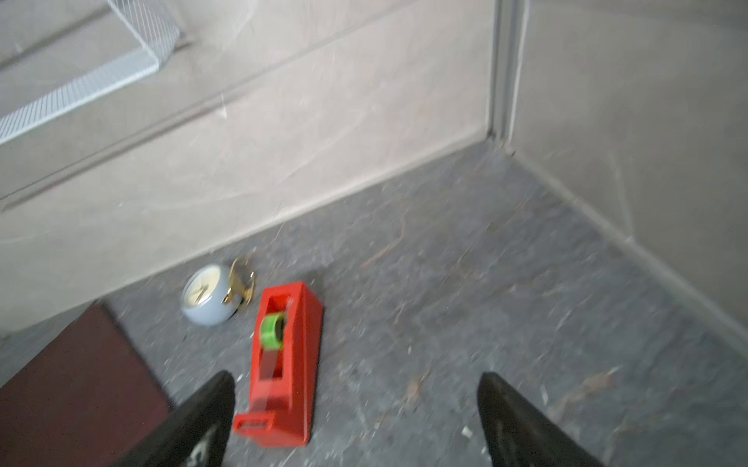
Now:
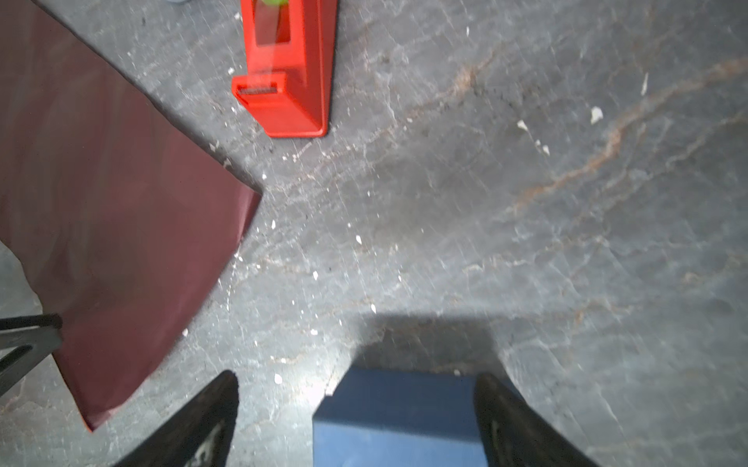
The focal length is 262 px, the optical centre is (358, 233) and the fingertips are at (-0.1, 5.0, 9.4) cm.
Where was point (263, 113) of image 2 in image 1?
[256, 436]
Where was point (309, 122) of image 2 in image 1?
[294, 436]
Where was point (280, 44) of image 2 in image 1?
[275, 379]
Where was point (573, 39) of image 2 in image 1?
[482, 357]
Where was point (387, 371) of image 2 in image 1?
out of view
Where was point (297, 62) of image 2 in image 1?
[286, 393]
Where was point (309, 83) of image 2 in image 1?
[294, 408]
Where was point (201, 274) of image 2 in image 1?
out of view
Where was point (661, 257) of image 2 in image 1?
out of view
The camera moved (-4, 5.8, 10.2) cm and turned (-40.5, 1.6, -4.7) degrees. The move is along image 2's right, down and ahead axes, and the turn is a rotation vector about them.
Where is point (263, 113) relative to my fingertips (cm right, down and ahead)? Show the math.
Same point in image 1: (256, 436)
Lens distortion: small, but non-square pixels can throw off triangulation
Depth ≈ 20.8 cm
Right of the camera ≈ -7.5 cm
Down from the camera ≈ -9.0 cm
Offset = (right, down, depth) - fingertips = (-7.5, -9.0, 20.8) - (-0.1, 5.0, 9.4) = (-7.4, -14.0, 11.4) cm
Is that point where the fingertips would close? no
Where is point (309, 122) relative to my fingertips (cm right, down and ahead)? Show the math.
Same point in image 1: (294, 436)
Lens distortion: small, but non-square pixels can throw off triangulation
Depth ≈ 21.4 cm
Right of the camera ≈ -4.0 cm
Down from the camera ≈ -8.6 cm
Offset = (right, down, depth) - fingertips = (-4.0, -8.6, 21.4) - (-0.1, 5.0, 9.4) = (-3.9, -13.6, 12.0) cm
Is that point where the fingertips would close? no
